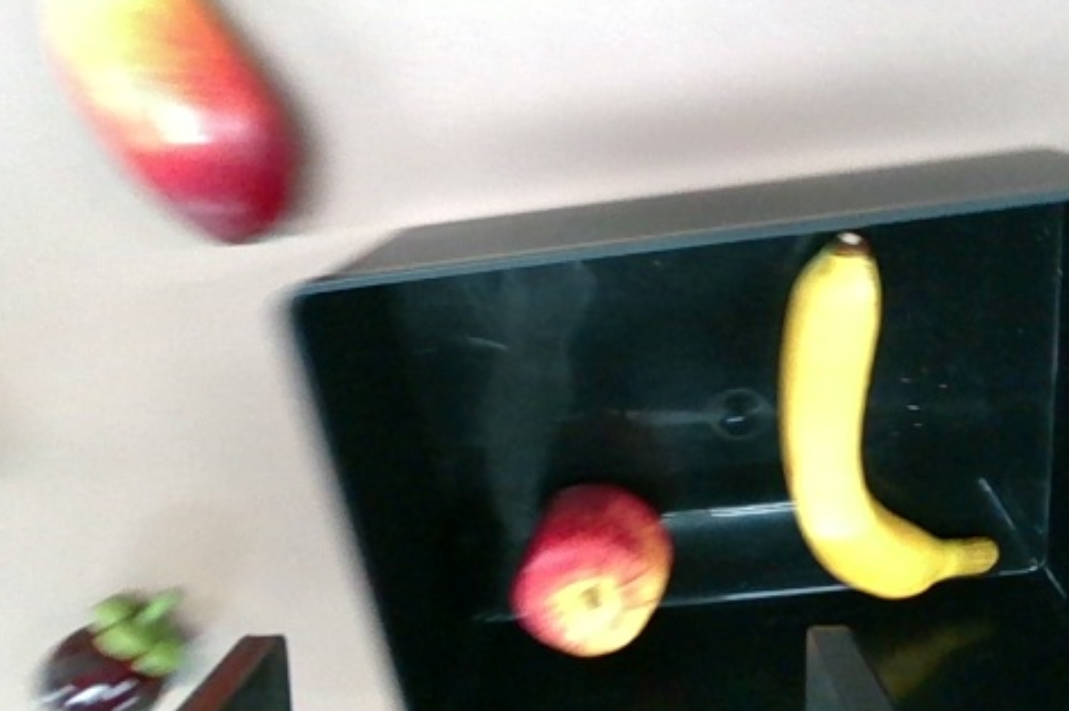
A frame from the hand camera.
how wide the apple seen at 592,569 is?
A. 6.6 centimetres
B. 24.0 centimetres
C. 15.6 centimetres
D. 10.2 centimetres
A. 6.6 centimetres
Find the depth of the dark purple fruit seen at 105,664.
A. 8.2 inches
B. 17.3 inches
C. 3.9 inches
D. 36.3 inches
B. 17.3 inches
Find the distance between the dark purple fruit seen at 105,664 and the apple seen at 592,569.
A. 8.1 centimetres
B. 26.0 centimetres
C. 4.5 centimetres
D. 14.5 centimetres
B. 26.0 centimetres
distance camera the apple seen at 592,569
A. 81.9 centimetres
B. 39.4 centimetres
B. 39.4 centimetres
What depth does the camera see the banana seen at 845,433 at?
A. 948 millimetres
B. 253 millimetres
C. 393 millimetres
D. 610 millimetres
C. 393 millimetres
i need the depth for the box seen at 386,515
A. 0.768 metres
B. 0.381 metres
B. 0.381 metres
